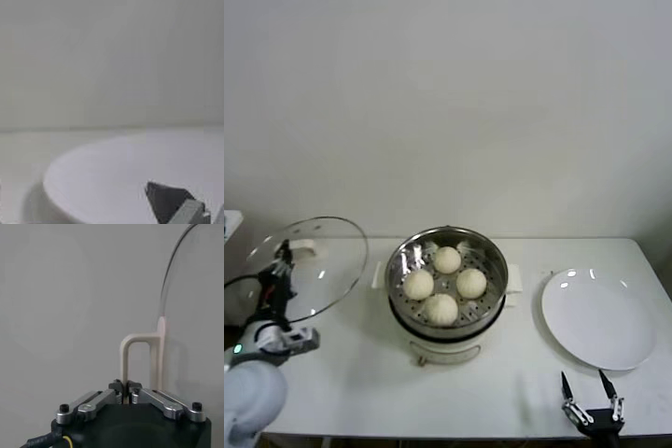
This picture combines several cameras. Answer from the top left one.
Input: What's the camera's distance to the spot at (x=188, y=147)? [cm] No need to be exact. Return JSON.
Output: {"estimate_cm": 55}
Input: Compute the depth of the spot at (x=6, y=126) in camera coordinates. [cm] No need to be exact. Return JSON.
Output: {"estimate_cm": 68}
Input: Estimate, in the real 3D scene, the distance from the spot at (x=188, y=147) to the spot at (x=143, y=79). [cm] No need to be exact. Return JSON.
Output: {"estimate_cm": 19}
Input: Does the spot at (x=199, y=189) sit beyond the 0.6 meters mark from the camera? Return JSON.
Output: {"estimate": false}
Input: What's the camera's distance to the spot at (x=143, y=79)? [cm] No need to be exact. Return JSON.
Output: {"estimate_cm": 70}
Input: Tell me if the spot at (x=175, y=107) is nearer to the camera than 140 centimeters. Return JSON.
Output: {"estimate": true}
